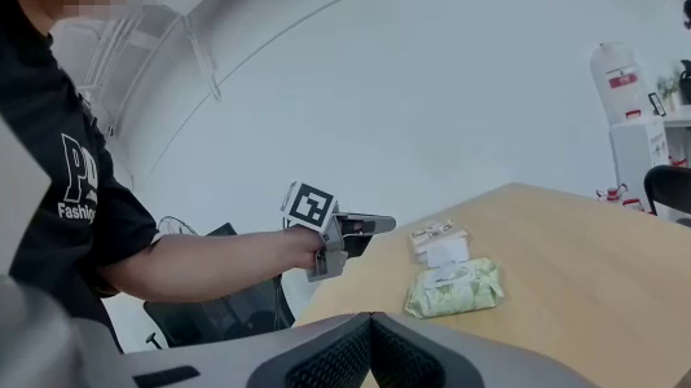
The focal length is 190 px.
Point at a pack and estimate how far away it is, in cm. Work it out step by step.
Pixel: (456, 289)
Opposite edges: (447, 264), (456, 313)
Apparent size = √((456 − 447)² + (313 − 264)²) = 50 px
Real size ≈ 9.6 cm
Depth = focal length × real size ÷ apparent size = 190 × 9.6 ÷ 50 = 36.5 cm
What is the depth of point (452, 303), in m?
0.34
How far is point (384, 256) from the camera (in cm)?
77.3
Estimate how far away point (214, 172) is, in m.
1.16
